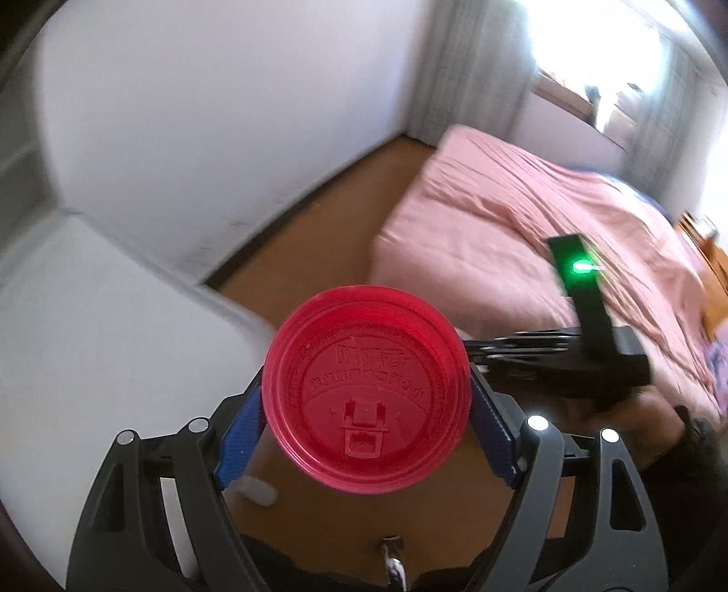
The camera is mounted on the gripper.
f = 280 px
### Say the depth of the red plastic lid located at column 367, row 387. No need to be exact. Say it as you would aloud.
Ten centimetres

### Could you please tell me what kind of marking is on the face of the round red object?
Raised, embossed lettering and a symbol

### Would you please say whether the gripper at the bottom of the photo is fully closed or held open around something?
The gripper is held open around a round red object.

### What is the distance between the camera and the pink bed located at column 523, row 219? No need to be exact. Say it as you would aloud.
Eighty-two centimetres

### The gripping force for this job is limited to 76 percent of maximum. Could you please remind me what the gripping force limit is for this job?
The gripping force limit is 76 percent of maximum.

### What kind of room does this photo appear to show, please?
A bedroom

